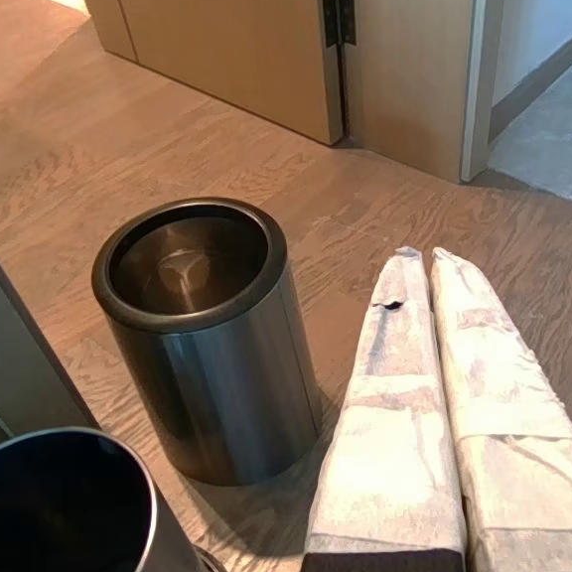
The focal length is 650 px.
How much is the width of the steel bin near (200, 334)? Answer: 7.7 inches.
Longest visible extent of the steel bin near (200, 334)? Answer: 14.6 inches.
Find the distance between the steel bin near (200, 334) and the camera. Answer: 25.2 inches.
